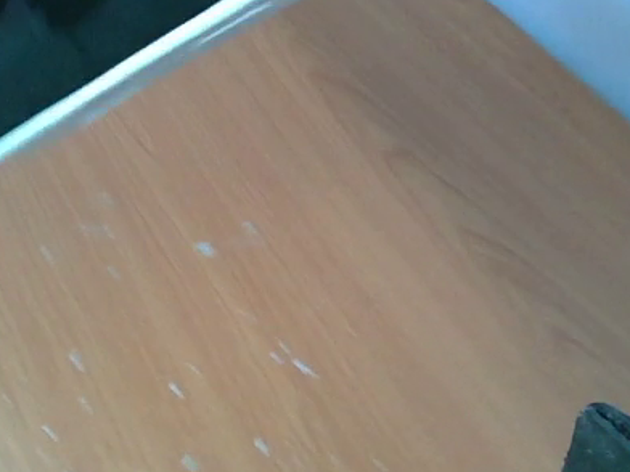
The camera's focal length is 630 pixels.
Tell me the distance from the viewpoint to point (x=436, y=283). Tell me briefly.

About 47.4 cm from the camera.

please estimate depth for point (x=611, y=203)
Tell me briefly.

About 52.1 cm from the camera.

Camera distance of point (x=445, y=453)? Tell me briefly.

Somewhere near 41.2 cm.

